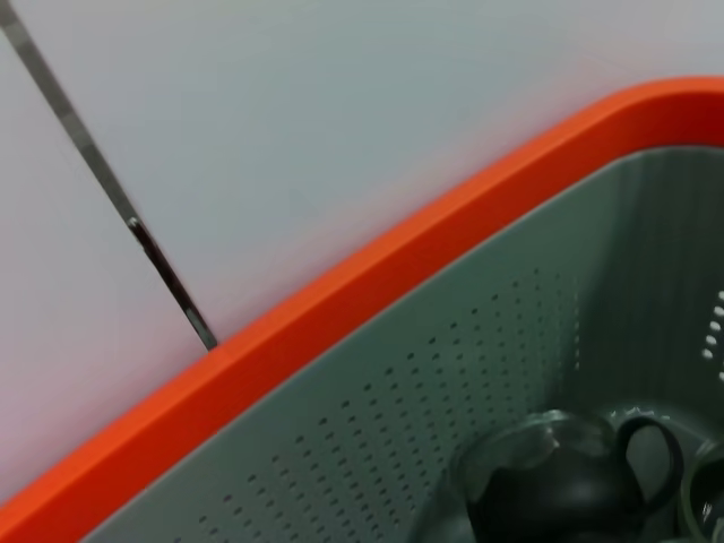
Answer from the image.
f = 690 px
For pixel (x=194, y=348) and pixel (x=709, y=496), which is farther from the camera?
pixel (x=709, y=496)
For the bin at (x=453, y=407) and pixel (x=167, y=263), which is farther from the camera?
bin at (x=453, y=407)
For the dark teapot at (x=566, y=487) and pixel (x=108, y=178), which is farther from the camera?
dark teapot at (x=566, y=487)
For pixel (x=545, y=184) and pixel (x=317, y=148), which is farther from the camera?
pixel (x=545, y=184)
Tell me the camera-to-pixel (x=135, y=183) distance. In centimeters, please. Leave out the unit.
17.3
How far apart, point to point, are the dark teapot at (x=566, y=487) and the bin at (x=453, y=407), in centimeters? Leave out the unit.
5.4
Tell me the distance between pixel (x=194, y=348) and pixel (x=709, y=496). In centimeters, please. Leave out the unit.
23.3
